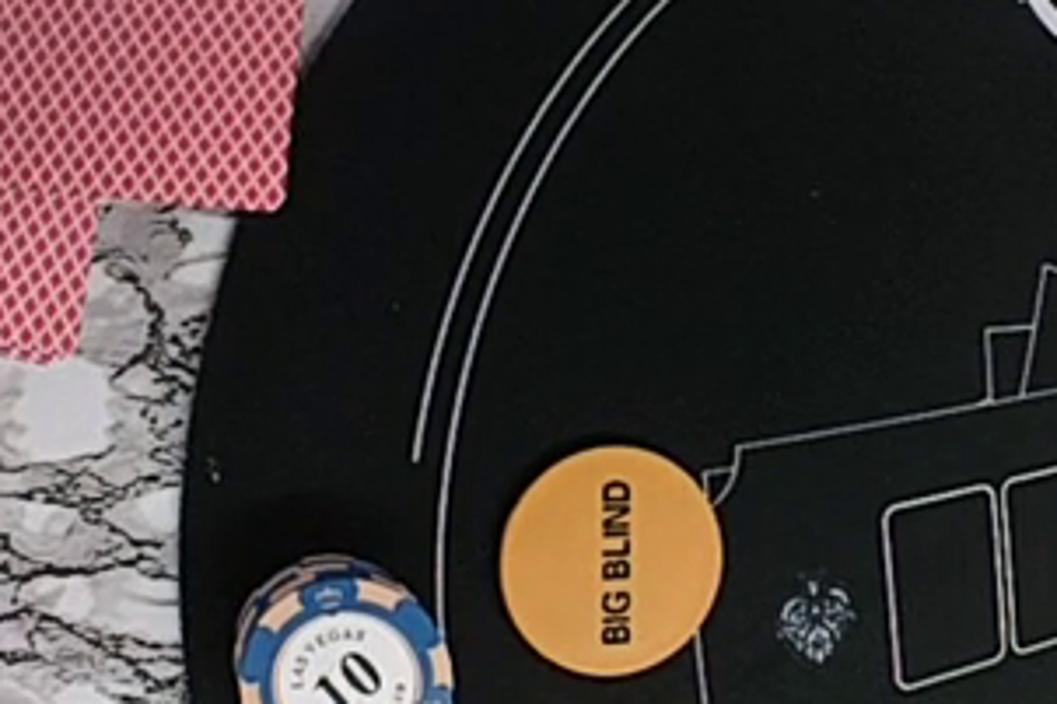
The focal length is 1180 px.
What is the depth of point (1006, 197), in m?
0.293
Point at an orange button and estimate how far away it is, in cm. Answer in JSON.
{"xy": [610, 562], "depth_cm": 23.9}
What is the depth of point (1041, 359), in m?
0.292
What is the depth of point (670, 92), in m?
0.260
